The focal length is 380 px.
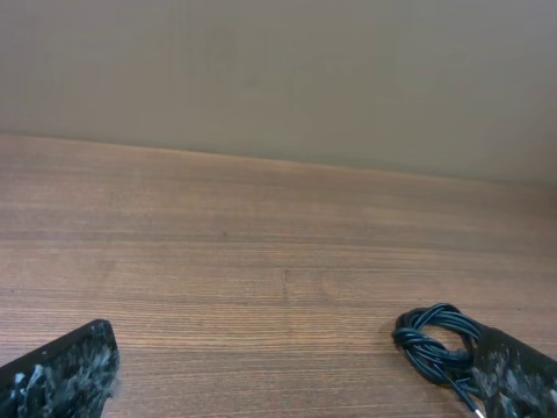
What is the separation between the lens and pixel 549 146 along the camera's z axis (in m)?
0.68

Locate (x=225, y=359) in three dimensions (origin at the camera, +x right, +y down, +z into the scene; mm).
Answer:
(-40, 114, 287)

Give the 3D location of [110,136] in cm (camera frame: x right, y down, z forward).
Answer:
(-25.7, -11.2, 59.4)

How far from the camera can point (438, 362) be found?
0.29 meters

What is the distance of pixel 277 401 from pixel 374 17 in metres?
0.52

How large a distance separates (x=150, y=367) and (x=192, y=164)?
345 millimetres

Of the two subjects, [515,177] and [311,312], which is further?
[515,177]

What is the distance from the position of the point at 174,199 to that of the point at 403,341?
1.026ft

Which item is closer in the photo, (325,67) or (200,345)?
(200,345)

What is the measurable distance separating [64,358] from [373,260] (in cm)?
37.5

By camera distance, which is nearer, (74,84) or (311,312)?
(311,312)

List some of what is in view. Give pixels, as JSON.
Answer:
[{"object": "coil", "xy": [434, 338]}]

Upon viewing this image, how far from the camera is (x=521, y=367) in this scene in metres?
0.07

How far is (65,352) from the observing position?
0.253ft

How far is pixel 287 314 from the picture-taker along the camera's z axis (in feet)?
1.09

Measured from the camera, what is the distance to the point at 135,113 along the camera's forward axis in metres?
0.58

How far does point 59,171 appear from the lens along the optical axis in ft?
1.62

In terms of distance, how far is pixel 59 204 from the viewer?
0.43 m
